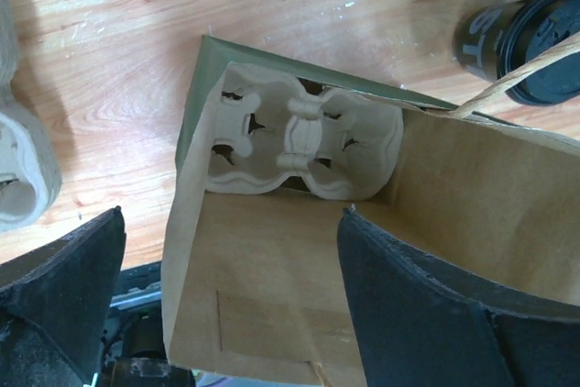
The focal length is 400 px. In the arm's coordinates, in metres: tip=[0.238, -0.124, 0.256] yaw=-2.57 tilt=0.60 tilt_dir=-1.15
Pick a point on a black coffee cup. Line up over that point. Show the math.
Black coffee cup: pixel (514, 29)
Going straight down, the gripper lands at: (205, 112)
Offset right in the picture ≈ 0.230 m
Offset up in the picture ≈ 0.079 m
Picture right, in the arm's axes = (cos(yaw), sin(yaw)) = (cos(-2.57), sin(-2.57)) = (-0.841, -0.541)
Picture up, in the arm's axes = (-sin(yaw), cos(yaw)) = (0.541, -0.841)
Move = offset right * picture right + offset up * picture up = 0.230 * (-0.841, -0.541) + 0.079 * (0.541, -0.841) = (-0.151, -0.191) m
Target = tip + move = (0.238, -0.124) + (-0.151, -0.191) = (0.087, -0.315) m
Distance to move = sqrt((-0.151)^2 + (-0.191)^2) = 0.243 m
Lined up already (within 0.02 m)? 0.243 >= 0.02, so no
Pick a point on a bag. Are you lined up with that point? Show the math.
Bag: pixel (260, 326)
Going straight down, the gripper lands at: (205, 112)
Offset right in the picture ≈ 0.016 m
Offset up in the picture ≈ -0.060 m
Picture right, in the arm's axes = (cos(yaw), sin(yaw)) = (cos(-2.57), sin(-2.57)) = (-0.841, -0.541)
Picture up, in the arm's axes = (-sin(yaw), cos(yaw)) = (0.541, -0.841)
Move = offset right * picture right + offset up * picture up = 0.016 * (-0.841, -0.541) + (-0.060) * (0.541, -0.841) = (-0.046, 0.042) m
Target = tip + move = (0.238, -0.124) + (-0.046, 0.042) = (0.192, -0.082) m
Distance to move = sqrt((-0.046)^2 + 0.042^2) = 0.062 m
Lined up (within 0.02 m)? 0.062 >= 0.02, so no
